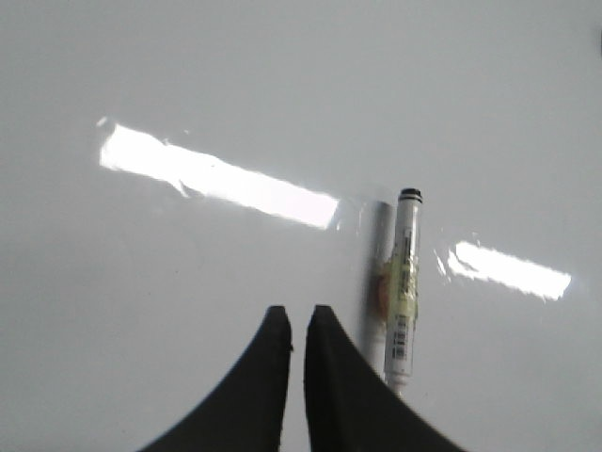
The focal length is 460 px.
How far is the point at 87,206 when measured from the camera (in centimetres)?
20.2

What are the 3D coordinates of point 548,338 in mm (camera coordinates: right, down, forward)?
(191, 102, 362)

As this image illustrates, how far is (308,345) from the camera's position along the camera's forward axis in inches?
4.05

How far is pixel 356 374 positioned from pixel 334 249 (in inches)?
7.31

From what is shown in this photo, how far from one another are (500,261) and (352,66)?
0.18 meters

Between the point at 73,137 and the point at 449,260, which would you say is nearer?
the point at 73,137

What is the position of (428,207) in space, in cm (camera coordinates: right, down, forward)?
(8.7, 0.0, 32.0)

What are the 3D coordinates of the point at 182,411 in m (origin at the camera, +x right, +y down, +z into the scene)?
(-0.053, 0.091, 0.209)

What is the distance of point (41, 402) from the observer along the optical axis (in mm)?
183

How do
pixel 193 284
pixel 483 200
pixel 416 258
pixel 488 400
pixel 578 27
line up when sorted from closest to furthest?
pixel 193 284 < pixel 416 258 < pixel 488 400 < pixel 483 200 < pixel 578 27

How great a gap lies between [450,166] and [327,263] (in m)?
0.14

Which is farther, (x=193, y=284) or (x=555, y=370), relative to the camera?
(x=555, y=370)

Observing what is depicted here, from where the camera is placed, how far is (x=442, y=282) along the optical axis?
31.1cm

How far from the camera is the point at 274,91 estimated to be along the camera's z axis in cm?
26.9

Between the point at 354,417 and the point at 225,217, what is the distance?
174 mm

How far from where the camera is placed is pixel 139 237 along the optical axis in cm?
21.0

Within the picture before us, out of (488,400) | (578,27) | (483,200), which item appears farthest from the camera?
(578,27)

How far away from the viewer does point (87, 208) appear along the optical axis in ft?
0.66

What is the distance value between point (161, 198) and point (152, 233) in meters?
0.02

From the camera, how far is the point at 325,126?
284 mm

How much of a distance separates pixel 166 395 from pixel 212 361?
0.02m

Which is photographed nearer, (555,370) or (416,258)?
(416,258)

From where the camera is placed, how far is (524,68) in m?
0.42
